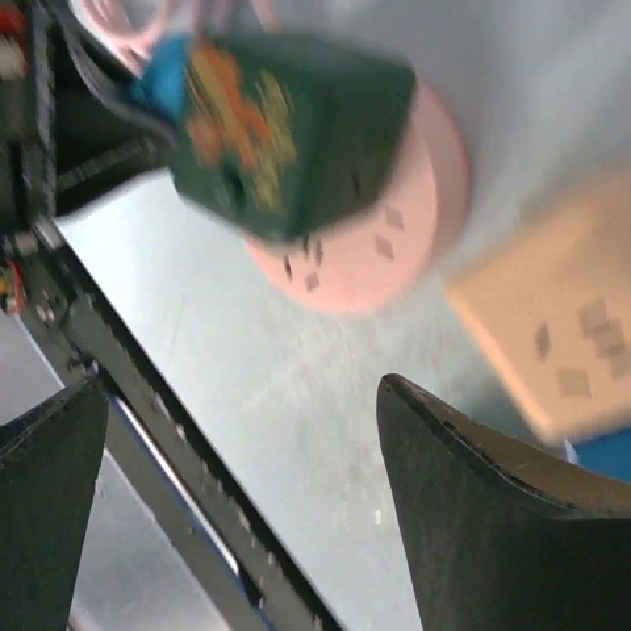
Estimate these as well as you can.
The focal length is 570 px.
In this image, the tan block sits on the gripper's right.
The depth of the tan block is 14.1 cm.
